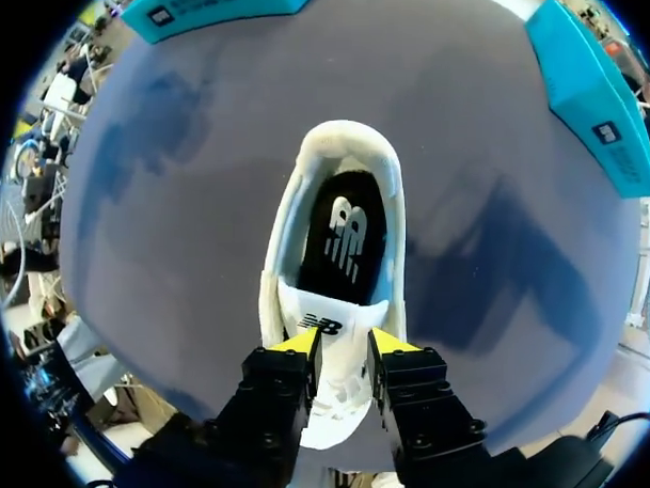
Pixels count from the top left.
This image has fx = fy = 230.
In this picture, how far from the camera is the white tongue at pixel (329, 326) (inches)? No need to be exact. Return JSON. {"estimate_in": 4}
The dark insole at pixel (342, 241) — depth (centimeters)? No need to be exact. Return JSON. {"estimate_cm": 16}
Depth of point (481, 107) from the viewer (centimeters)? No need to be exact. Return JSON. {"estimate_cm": 18}
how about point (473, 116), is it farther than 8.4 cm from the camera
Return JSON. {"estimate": true}
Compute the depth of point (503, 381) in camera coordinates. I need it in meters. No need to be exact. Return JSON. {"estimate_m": 0.19}
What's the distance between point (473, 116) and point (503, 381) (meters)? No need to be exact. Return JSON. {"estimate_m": 0.35}
